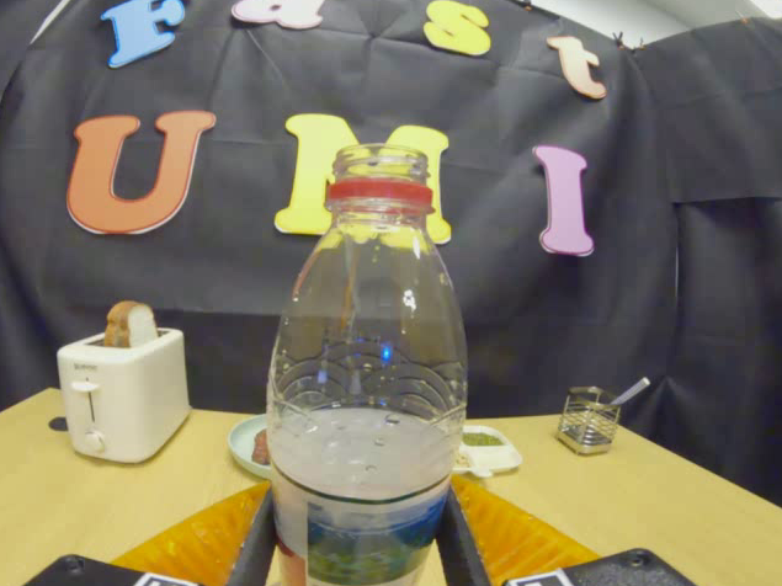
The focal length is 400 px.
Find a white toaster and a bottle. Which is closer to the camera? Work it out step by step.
White toaster: pixel (124, 382), depth ≈ 43.4 cm
Bottle: pixel (366, 400), depth ≈ 9.2 cm
Compare the depths: 9.2 < 43.4
Answer: bottle
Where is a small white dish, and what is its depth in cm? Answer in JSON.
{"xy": [245, 425], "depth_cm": 59.5}
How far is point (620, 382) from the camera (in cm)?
85.8
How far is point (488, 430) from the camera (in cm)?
63.4
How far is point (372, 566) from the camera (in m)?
0.097
